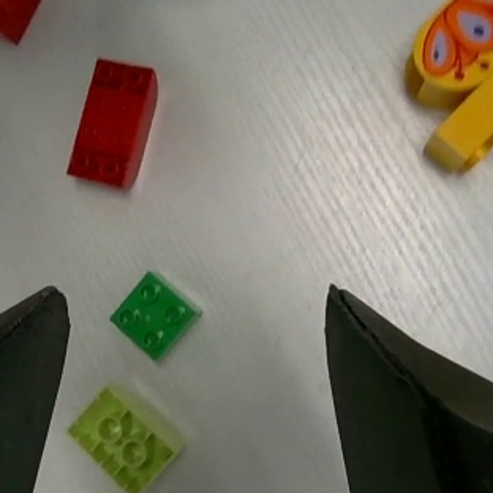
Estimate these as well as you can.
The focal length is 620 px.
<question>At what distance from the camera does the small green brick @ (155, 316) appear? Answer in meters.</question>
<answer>0.301 m</answer>
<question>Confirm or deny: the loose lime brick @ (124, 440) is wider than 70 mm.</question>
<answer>No</answer>
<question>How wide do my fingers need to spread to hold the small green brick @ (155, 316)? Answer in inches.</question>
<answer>1.3 in</answer>
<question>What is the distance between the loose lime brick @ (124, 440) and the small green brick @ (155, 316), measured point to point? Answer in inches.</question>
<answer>2.4 in</answer>
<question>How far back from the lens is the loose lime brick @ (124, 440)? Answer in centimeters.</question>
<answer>29.6 cm</answer>
